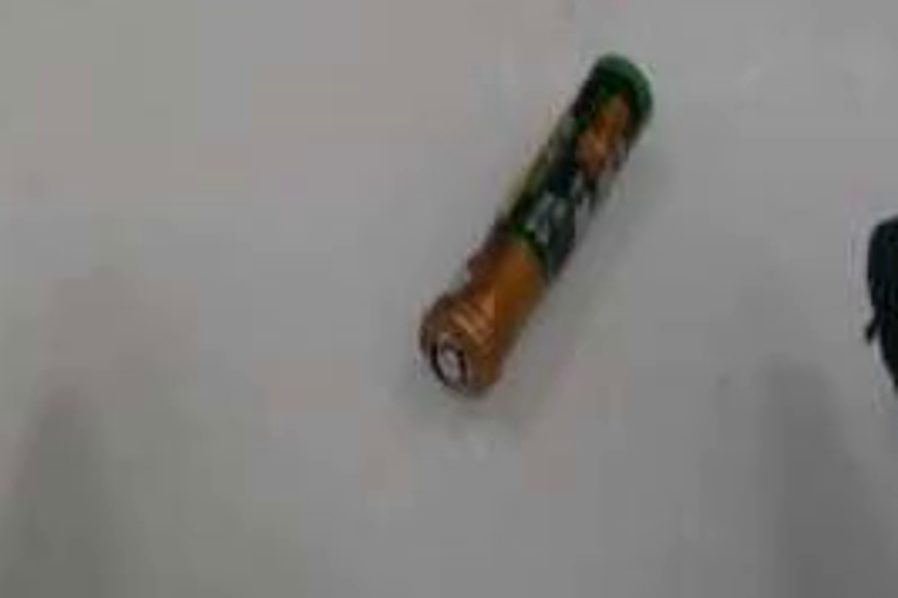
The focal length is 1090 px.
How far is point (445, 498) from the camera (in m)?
0.118
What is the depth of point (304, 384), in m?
0.128
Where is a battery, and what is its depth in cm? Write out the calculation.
Location: (536, 223)
Edges: (442, 380), (629, 62)
Apparent size = sqrt((629 - 442)^2 + (380 - 62)^2) = 369 px
Physical size: about 4.2 cm
Distance = focal length * physical size / apparent size = 1090 * 4.2 / 369 = 12.4 cm
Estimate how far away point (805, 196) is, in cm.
13.6
